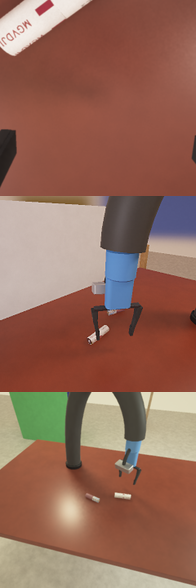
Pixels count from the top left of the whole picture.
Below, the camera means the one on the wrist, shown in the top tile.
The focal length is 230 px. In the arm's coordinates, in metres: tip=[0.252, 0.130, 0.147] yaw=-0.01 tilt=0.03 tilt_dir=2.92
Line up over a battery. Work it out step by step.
Battery: at (55, 1)
Spot straight below the gripper: (99, 100)
Offset right in the image ≈ -0.025 m
Offset up in the image ≈ 0.059 m
Image right, in the arm's axes = (cos(yaw), sin(yaw)) = (cos(-0.01), sin(-0.01)) = (1.000, -0.010)
Image up, in the arm's axes = (-sin(yaw), cos(yaw)) = (0.010, 1.000)
Move = offset right * image right + offset up * image up = -0.025 * (1.000, -0.010) + 0.059 * (0.010, 1.000) = (-0.024, 0.059) m
Goal = tip + move = (0.252, 0.130) + (-0.024, 0.059) = (0.228, 0.189) m
Length of the move = sqrt((-0.024)^2 + 0.059^2) = 0.064 m
Lined up before moving (within 0.02 m)? 0.064 >= 0.02, so no
